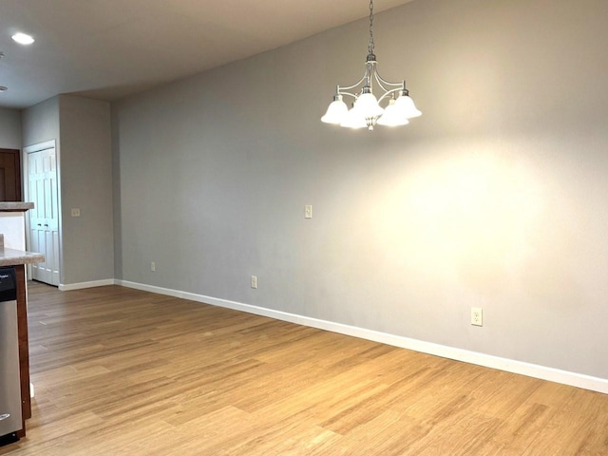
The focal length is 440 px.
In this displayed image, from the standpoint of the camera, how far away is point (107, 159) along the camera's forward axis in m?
6.45

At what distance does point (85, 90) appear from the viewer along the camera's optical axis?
577cm

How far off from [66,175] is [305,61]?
12.7 ft

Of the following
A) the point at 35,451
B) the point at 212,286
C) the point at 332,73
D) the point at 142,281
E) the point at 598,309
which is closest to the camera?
the point at 35,451

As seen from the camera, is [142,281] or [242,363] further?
[142,281]

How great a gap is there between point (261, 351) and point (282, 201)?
4.96 ft

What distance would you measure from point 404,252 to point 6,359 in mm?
2638

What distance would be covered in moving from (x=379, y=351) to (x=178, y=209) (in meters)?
3.19

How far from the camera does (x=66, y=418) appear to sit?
93.1 inches

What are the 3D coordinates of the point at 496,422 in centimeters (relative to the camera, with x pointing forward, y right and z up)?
(231, 100, -101)

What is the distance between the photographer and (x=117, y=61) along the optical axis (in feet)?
15.3

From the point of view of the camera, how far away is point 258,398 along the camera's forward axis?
261cm

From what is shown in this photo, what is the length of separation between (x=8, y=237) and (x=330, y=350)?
2322mm

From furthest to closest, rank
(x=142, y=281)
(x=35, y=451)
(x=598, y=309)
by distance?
(x=142, y=281)
(x=598, y=309)
(x=35, y=451)

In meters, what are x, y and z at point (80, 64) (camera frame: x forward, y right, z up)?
(4.73, -2.38, 1.74)

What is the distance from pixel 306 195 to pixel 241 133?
1110 millimetres

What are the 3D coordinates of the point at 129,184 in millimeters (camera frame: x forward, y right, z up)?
(6203, -2433, 603)

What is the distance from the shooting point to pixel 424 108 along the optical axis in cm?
334

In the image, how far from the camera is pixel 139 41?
409 cm

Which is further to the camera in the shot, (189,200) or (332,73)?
(189,200)

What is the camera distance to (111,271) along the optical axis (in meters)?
6.55

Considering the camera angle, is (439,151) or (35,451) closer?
(35,451)

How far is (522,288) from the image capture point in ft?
9.71
